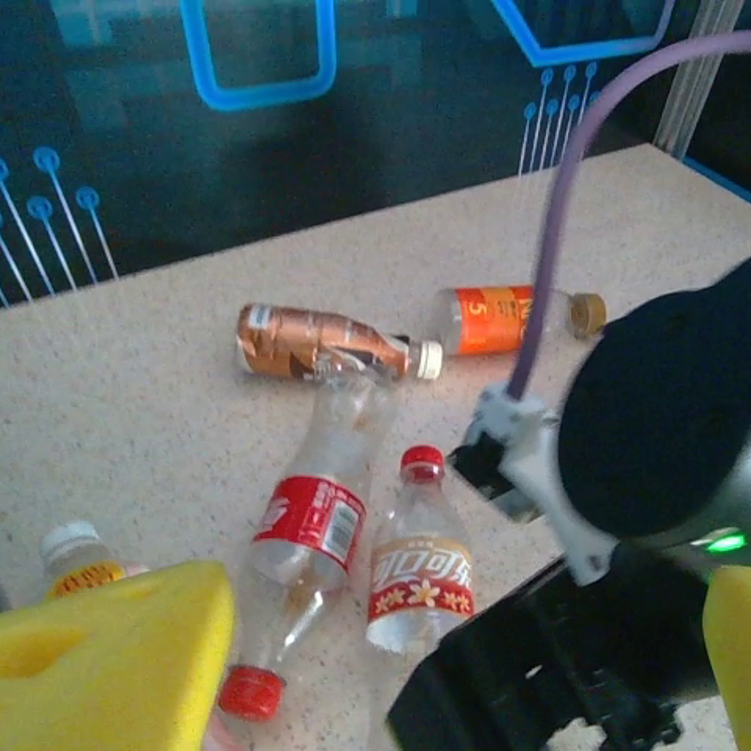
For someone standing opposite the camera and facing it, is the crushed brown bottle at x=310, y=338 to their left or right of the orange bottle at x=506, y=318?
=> Right.
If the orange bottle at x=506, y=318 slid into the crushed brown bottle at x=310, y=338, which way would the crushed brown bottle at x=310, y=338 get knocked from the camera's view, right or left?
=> Left.
